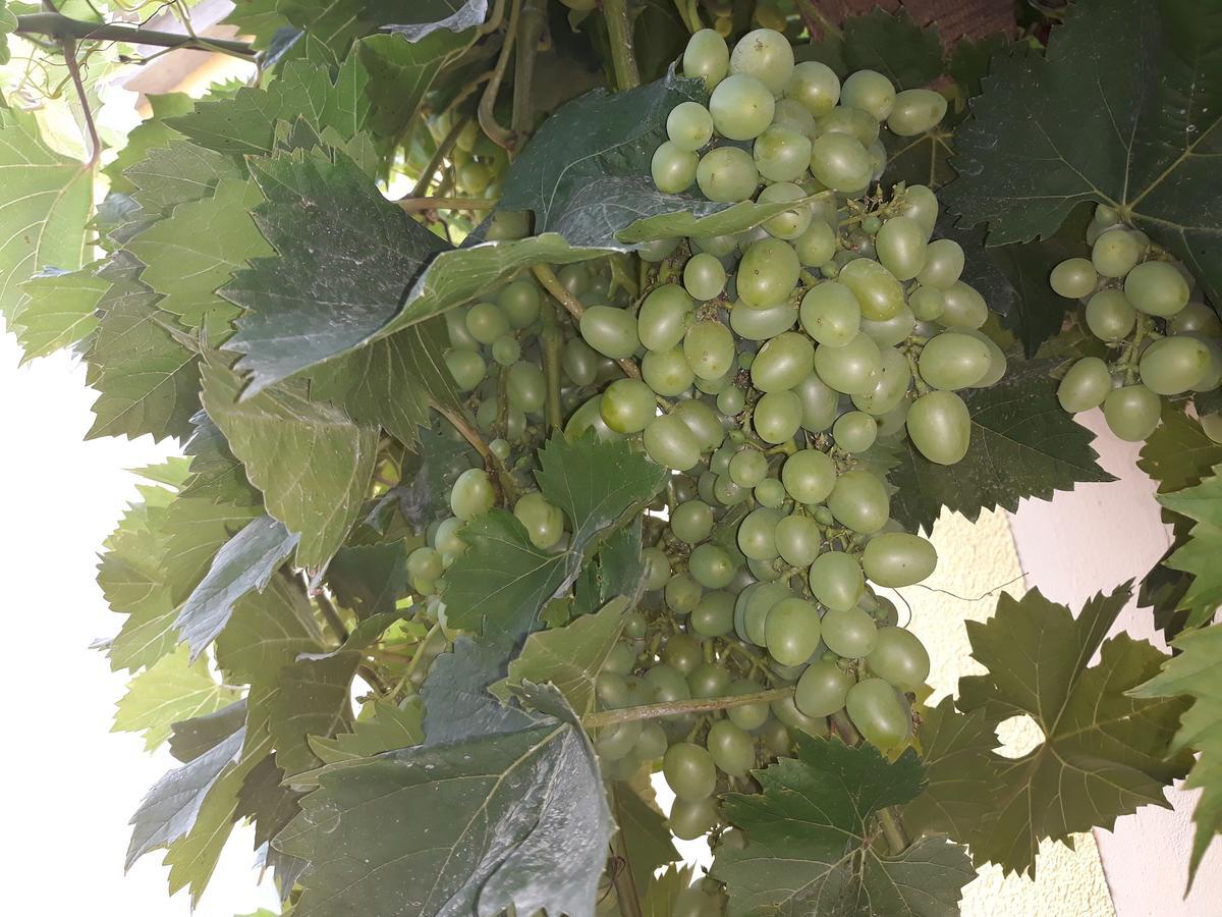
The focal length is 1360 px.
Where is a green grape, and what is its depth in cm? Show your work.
Location: (1174, 365)
Opposite edges: (1142, 377), (1209, 351)
Size in the image = √((1209 - 1142)² + (377 - 351)²) = 72 px
True size ≈ 2.2 cm
Depth = focal length · true size / size in the image = 1360 · 2.2 / 72 = 41.6 cm
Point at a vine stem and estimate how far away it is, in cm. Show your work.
Location: (682, 707)
Opposite edges: (581, 721), (792, 692)
Size in the image = √((792 - 581)² + (721 - 692)²) = 213 px
True size ≈ 6.4 cm
Depth = focal length · true size / size in the image = 1360 · 6.4 / 213 = 40.9 cm
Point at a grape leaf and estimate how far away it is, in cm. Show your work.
Location: (1070, 719)
Opposite edges: (1063, 606), (1065, 842)
Size in the image = √((1065 - 1063)² + (842 - 606)²) = 236 px
True size ≈ 8.2 cm
Depth = focal length · true size / size in the image = 1360 · 8.2 / 236 = 47.3 cm
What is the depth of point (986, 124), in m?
0.45
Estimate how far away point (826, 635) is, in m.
0.41
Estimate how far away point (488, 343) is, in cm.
45.6
